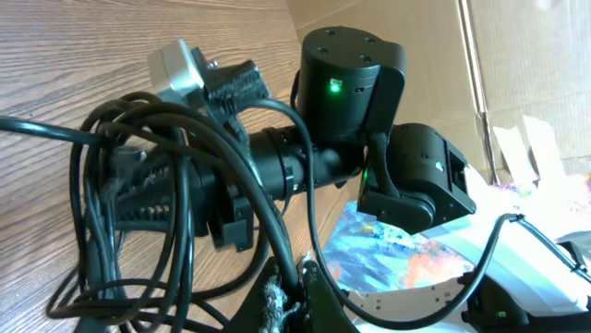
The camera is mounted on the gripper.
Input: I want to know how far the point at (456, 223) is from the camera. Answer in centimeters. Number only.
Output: 24.2
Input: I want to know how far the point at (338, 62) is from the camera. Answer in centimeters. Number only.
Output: 18.2
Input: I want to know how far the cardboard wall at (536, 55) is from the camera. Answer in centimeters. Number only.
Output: 74.6
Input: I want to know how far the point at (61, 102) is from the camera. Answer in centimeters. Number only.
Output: 33.0
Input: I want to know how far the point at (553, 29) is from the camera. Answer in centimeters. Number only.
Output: 71.6
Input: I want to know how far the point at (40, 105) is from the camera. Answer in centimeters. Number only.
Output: 31.2
